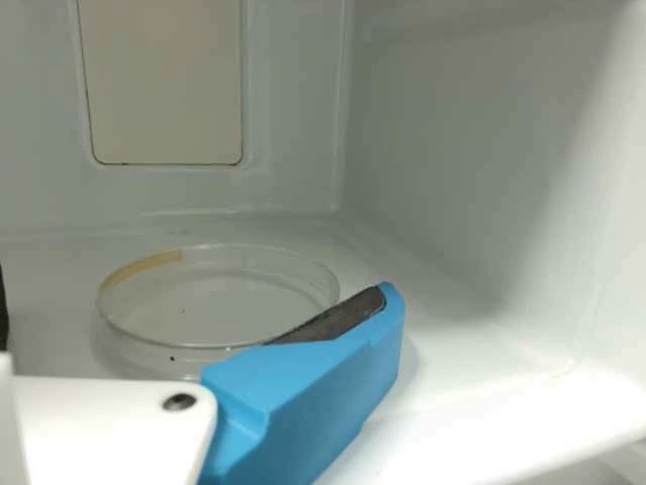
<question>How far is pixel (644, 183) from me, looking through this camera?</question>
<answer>About 14.6 centimeters</answer>
